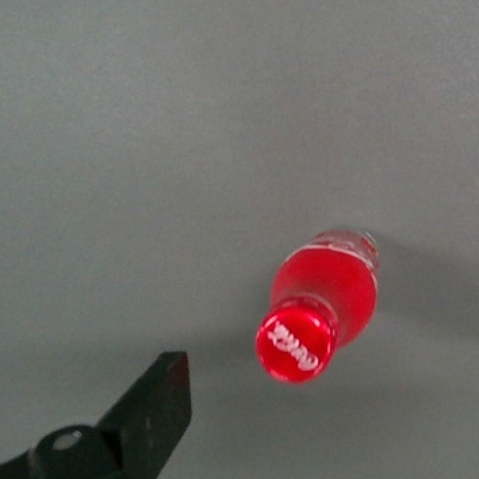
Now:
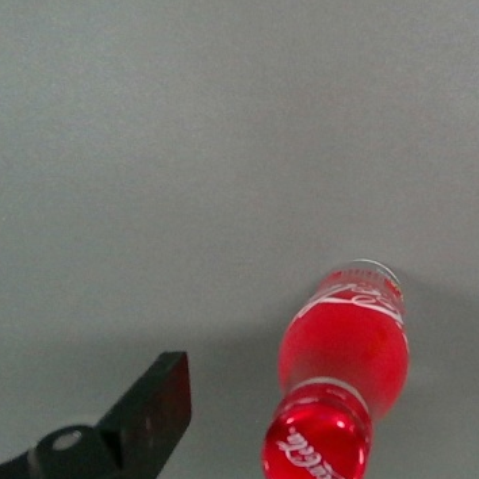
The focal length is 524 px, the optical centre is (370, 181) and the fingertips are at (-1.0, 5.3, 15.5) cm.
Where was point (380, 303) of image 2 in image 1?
[353, 250]
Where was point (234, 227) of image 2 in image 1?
[232, 200]
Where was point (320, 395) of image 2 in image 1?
[298, 301]
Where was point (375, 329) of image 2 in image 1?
[348, 268]
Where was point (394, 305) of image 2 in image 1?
[366, 254]
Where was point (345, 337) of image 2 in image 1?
[322, 270]
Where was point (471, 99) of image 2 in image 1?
[435, 83]
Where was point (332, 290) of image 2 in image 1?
[314, 241]
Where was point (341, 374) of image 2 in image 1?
[317, 292]
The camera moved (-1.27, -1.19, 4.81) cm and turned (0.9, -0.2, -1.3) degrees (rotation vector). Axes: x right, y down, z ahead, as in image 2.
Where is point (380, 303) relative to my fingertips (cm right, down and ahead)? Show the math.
Match in image 1: (353, 250)
Lens distortion: small
Corrected for the turn = (353, 250) rotated by (-0.9, 0.2, 1.3) degrees = (353, 258)
Shift in y = 258 - 303 = -45 px
Pixels from centre = 258 - 181 = 77 px
Depth = (focal length * move down - pixels from centre * move ahead) / shift = (524 * (-1.19) - 77 * 4.81) / (-45) = (-623.56 - 370.37) / (-45) = -993.93 / (-45) = 22.1 cm
Right of the camera = (x - centre x) * depth / focal length = (380 - 370) * 22.1 / 524 = 0.4 cm
Down from the camera = (y - centre y) * depth / focal length = (303 - 181) * 22.1 / 524 = 5.1 cm
From the fingertips = (right, down, depth) - fingertips = (0.4, 5.1, 22.1) - (-1.0, 5.3, 15.5) = (1.4, -0.2, 6.6) cm
Would closing now pinch that exact spot? no
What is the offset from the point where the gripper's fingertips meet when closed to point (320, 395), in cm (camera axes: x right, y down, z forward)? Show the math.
Match in image 1: (298, 301)
Lens distortion: small
Corrected for the turn = (298, 301) rotated by (-0.9, 0.2, 1.3) degrees = (297, 308)
Shift in y = 308 - 395 = -87 px
Pixels from centre = 308 - 181 = 127 px
Depth = (focal length * move down - pixels from centre * move ahead) / shift = (524 * (-1.19) - 127 * 4.81) / (-87) = (-623.56 - 610.87) / (-87) = -1234.43 / (-87) = 14.2 cm
Right of the camera = (x - centre x) * depth / focal length = (320 - 370) * 14.2 / 524 = -1.4 cm
Down from the camera = (y - centre y) * depth / focal length = (395 - 181) * 14.2 / 524 = 5.8 cm
From the fingertips = (right, down, depth) - fingertips = (-1.4, 5.8, 14.2) - (-1.0, 5.3, 15.5) = (-0.4, 0.5, -1.3) cm
Would closing now pinch that exact spot? yes
